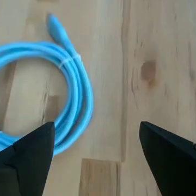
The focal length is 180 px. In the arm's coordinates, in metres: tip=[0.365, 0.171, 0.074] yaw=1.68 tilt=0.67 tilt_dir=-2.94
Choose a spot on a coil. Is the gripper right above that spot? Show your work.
Coil: at (85, 103)
Where the gripper would land: (99, 138)
Error right in the picture ≈ -0.014 m
Error up in the picture ≈ 0.036 m
Picture right, in the arm's axes = (cos(yaw), sin(yaw)) = (cos(1.68), sin(1.68)) = (-0.109, 0.994)
Picture up, in the arm's axes = (-sin(yaw), cos(yaw)) = (-0.994, -0.109)
Move = error right × picture right + error up × picture up = -0.014 × (-0.109, 0.994) + 0.036 × (-0.994, -0.109) = (-0.034, -0.018) m
Target = tip + move = (0.365, 0.171) + (-0.034, -0.018) = (0.331, 0.153) m
Length of the move = √((-0.034)² + (-0.018)²) = 0.038 m
Lined up (within 0.02 m)? 0.038 ≥ 0.02, so no
